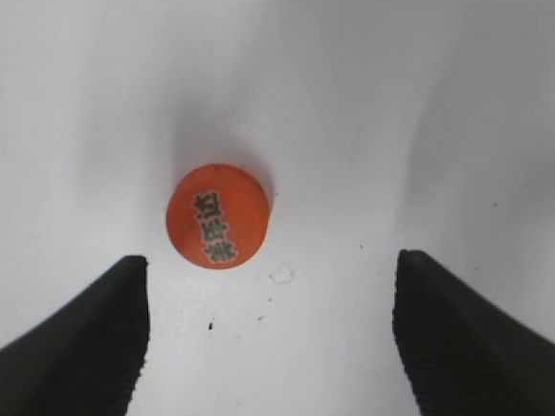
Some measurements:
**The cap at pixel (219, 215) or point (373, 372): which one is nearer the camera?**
cap at pixel (219, 215)

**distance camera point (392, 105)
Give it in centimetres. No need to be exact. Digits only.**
12

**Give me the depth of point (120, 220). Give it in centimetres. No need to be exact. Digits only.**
14

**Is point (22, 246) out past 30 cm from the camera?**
No

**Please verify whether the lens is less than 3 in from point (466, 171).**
No

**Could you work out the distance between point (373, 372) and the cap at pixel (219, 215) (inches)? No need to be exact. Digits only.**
3

